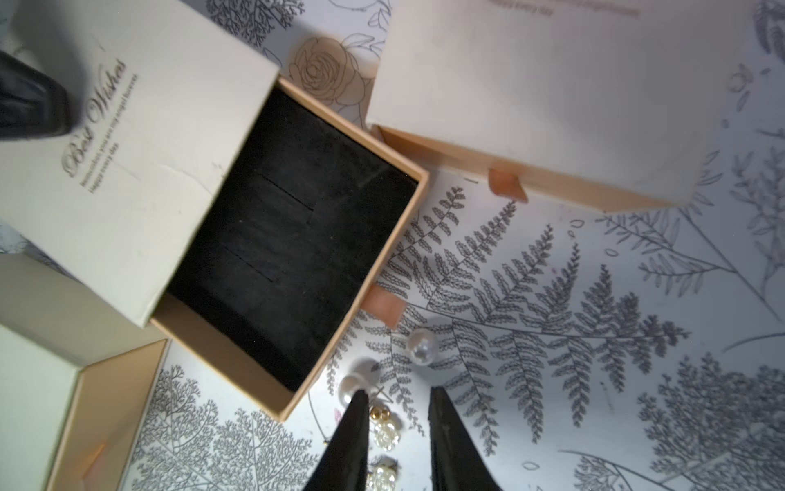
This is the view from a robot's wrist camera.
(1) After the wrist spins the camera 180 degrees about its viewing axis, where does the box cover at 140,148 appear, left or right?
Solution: right
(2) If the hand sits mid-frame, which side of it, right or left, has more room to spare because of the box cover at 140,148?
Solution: right
